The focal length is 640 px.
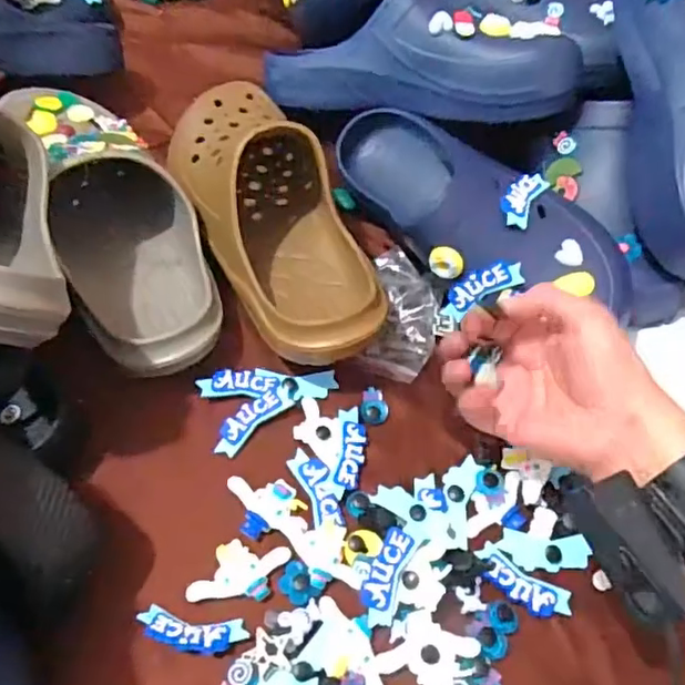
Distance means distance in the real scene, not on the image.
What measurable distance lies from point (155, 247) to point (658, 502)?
1.311ft

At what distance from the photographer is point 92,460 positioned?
414 mm

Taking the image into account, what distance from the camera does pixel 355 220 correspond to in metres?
0.551

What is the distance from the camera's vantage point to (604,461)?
34.8 centimetres

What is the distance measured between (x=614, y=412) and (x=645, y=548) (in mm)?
73

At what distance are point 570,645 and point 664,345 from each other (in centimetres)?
23.3

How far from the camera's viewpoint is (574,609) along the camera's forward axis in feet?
1.290

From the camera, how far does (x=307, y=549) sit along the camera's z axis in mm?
397

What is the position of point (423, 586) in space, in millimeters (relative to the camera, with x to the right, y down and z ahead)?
(48, 145, 378)

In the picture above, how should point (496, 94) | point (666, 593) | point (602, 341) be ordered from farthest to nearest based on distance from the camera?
point (496, 94) → point (602, 341) → point (666, 593)

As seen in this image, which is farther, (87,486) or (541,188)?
(541,188)

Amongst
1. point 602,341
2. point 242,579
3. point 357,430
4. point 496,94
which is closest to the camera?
point 602,341

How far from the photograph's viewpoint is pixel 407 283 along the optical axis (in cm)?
51.7

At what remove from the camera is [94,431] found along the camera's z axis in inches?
16.57

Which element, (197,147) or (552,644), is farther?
(197,147)

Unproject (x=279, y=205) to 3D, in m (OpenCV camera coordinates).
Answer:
(-0.053, -0.116, 0.541)

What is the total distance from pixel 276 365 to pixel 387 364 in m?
0.085

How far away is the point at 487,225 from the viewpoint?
0.445 metres

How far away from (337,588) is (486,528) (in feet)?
0.342

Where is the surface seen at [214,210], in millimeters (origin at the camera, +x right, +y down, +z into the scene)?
(-95, -98, 474)

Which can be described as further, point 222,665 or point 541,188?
point 541,188

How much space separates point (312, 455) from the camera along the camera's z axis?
0.434 m

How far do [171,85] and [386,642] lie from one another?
0.533m
